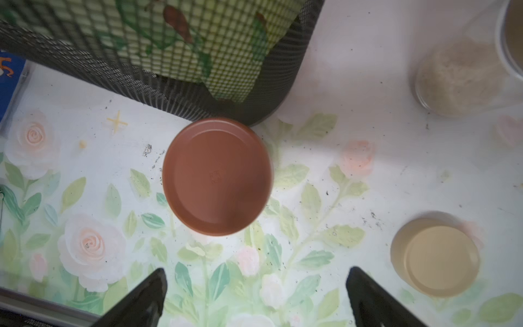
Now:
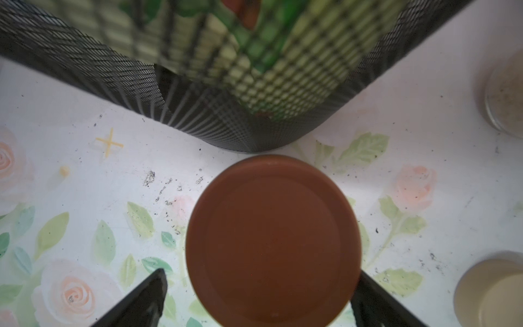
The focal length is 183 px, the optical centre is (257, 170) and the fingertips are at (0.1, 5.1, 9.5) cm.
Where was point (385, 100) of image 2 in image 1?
[334, 86]
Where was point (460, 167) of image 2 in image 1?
[396, 141]
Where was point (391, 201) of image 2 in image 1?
[339, 169]
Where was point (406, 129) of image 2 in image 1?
[352, 110]
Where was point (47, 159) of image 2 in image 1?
[70, 134]
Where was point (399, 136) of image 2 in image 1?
[346, 115]
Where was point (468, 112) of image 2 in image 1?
[403, 95]
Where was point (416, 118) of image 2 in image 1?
[360, 101]
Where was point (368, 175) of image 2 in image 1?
[321, 148]
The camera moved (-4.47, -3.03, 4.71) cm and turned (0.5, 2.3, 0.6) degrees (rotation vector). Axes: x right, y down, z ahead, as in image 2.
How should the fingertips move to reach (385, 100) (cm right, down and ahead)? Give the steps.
In image 1: (334, 86)
Lens distortion: small
Corrected for the turn = (334, 86) rotated by (-0.5, -2.3, -0.6) degrees = (324, 88)
Disparity in x = 324 − 385 = -61 px
Pixels from centre = 324 − 257 = 67 px
Depth = (focal length × move right − pixels from centre × move ahead) / disparity = (183 × (-4.47) − 67 × 4.71) / (-61) = (-818.01 − 315.57) / (-61) = -1133.58 / (-61) = 18.6 cm
Right of the camera ≈ 13.1 cm
Down from the camera ≈ -6.6 cm
From the fingertips = (right, down, depth) − fingertips = (13.1, -6.6, 18.6) − (0.1, 5.1, 9.5) = (13.0, -11.7, 9.1) cm
Between the fingers? no
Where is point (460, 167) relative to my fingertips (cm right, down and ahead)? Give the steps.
In image 1: (396, 141)
Lens distortion: small
Corrected for the turn = (396, 141) rotated by (-0.5, -2.3, -0.6) degrees = (384, 142)
Disparity in x = 384 − 460 = -76 px
Pixels from centre = 384 − 257 = 127 px
Depth = (focal length × move right − pixels from centre × move ahead) / disparity = (183 × (-4.47) − 127 × 4.71) / (-76) = (-818.01 − 598.17) / (-76) = -1416.18 / (-76) = 18.6 cm
Right of the camera = (x − centre x) × depth / focal length = (460 − 257) × 18.6 / 183 = 20.6 cm
Down from the camera = (y − centre y) × depth / focal length = (167 − 170) × 18.6 / 183 = -0.3 cm
From the fingertips = (right, down, depth) − fingertips = (20.6, -0.3, 18.6) − (0.1, 5.1, 9.5) = (20.5, -5.4, 9.1) cm
Between the fingers? no
